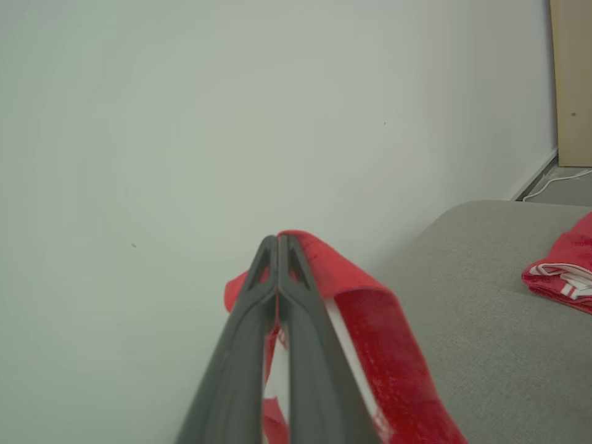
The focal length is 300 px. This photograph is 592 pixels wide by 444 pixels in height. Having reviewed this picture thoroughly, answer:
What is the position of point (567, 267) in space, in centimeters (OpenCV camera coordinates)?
(31.7, 5.3, 36.5)

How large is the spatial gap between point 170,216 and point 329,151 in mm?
326

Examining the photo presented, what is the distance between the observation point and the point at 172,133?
1.415ft

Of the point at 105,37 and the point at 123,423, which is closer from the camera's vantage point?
the point at 105,37

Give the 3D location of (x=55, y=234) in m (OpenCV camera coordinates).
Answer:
(-0.320, 0.017, 0.368)

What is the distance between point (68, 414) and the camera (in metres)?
0.40

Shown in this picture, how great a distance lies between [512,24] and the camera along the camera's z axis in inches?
36.03

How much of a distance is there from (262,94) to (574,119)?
1.24 metres

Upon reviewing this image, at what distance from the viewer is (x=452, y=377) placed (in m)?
0.33

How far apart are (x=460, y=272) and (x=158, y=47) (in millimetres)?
557

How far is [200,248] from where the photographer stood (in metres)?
0.48

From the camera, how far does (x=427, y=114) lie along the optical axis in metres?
0.74

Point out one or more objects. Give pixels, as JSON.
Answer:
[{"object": "red garment", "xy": [373, 333]}]

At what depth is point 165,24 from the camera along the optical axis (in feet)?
1.33

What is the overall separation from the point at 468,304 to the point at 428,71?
57.7cm

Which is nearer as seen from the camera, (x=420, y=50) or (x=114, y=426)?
(x=114, y=426)

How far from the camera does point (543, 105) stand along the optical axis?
1084 mm

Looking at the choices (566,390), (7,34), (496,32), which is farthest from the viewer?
(496,32)
